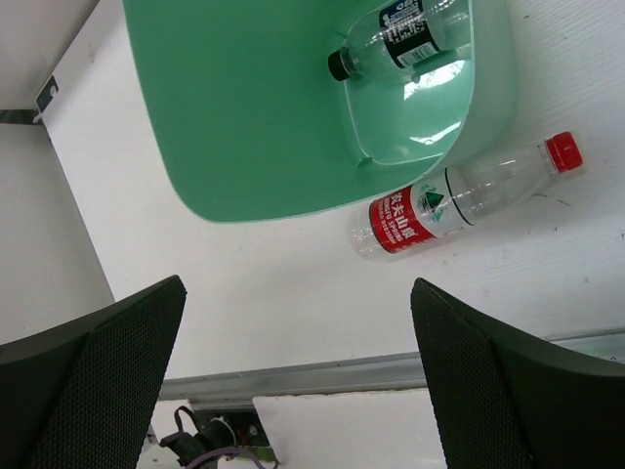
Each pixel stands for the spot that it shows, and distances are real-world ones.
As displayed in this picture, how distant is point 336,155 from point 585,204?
24.2 cm

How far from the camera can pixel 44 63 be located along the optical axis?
764 mm

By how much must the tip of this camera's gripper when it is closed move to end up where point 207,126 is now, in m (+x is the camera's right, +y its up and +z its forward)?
(-0.073, 0.102, 0.137)

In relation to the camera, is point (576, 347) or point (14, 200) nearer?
point (576, 347)

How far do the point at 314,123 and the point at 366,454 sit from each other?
474mm

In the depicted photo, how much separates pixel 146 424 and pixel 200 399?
29.20 inches

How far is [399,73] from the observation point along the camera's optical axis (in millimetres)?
404

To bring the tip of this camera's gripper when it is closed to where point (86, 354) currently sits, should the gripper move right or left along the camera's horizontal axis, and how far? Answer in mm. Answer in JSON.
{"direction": "left", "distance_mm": 46}

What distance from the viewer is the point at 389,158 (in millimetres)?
437

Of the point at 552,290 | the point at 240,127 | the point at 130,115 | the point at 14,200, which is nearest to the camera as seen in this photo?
the point at 240,127

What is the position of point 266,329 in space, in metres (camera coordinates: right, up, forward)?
(-0.076, -0.146, 0.626)

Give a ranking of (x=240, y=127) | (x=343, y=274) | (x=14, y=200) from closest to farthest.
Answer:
1. (x=240, y=127)
2. (x=343, y=274)
3. (x=14, y=200)

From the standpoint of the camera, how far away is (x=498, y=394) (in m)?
0.078

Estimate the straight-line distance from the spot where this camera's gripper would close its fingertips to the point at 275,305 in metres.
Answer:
0.461

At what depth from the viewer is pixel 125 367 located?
0.344 feet

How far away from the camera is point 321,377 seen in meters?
0.582

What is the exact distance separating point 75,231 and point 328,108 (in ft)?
2.557

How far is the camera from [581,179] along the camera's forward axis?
346mm

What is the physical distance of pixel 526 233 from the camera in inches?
14.99

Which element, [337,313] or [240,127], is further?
[337,313]

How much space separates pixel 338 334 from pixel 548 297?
0.269 metres

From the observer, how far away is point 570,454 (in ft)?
0.199

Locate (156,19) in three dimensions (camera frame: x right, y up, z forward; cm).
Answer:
(-10.7, 15.1, 25.9)

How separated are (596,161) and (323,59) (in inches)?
11.14

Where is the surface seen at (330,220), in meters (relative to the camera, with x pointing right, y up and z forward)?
(0.023, 0.026, 0.507)

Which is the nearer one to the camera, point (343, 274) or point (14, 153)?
point (343, 274)

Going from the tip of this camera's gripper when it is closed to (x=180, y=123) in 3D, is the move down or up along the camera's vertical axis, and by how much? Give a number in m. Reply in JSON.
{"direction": "up", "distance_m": 0.099}
